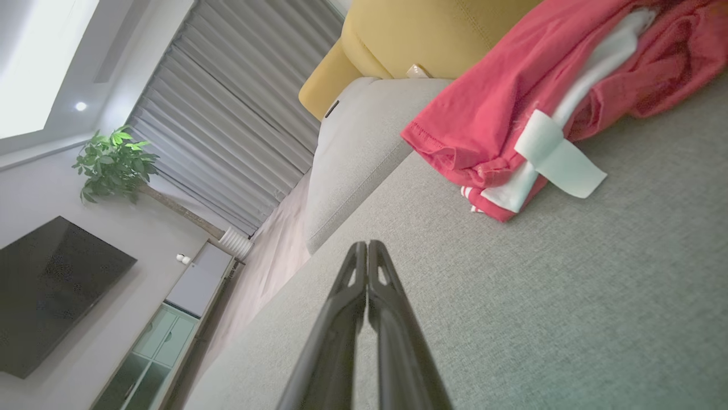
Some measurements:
In this image, the depth of the plant at pixel [113, 162] is roughly 2.7m.
The camera's distance to the spot at pixel [57, 132] is greater than its distance to the TV at pixel [50, 290] by 0.9m.
Measured in 3D, the distance from the plant at pixel [113, 162] to the spot at pixel [675, 191] is 3.7m.
The camera sees the spot at pixel [501, 83] at a depth of 0.2m.
The estimated distance from the TV at pixel [50, 290] to the spot at pixel [531, 389] is 2.9m.
Looking at the spot at pixel [105, 56] and the spot at pixel [531, 389], the one further back is the spot at pixel [105, 56].
From where the picture was taken, the spot at pixel [265, 255] is about 2.6m away.
Of the spot at pixel [91, 356] and the spot at pixel [675, 191], the one in front from the camera's view is the spot at pixel [675, 191].
